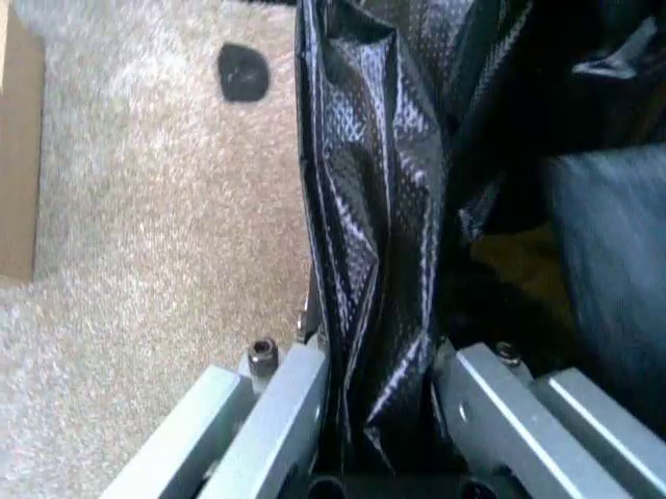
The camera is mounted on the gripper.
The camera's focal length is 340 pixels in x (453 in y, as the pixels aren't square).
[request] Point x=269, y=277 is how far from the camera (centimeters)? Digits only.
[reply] 36.8
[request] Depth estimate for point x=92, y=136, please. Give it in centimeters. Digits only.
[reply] 34.8
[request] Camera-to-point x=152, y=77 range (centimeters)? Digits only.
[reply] 37.8
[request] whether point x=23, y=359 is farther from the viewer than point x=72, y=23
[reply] no
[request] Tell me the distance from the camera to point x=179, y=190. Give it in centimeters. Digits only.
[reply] 36.2
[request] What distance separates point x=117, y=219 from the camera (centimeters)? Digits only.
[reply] 33.9
